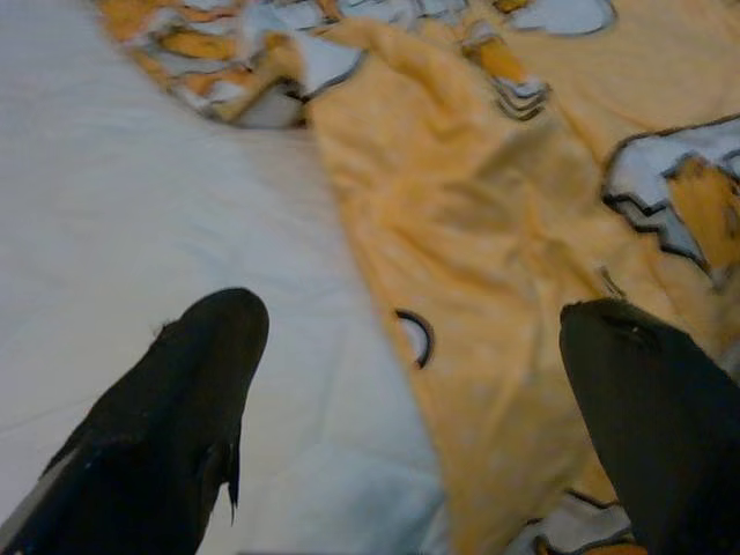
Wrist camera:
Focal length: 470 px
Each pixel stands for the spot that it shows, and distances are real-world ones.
What is the distance between the spot at (x=328, y=20) and the spot at (x=594, y=26), measured point to point? A rough figure will do.
32 cm
How do the spot at (x=354, y=31) and the spot at (x=478, y=195) compare, which is closer to the camera?
The spot at (x=478, y=195)
How much distance separates the camera from the spot at (x=265, y=509)? A rough figure will do.
26 cm
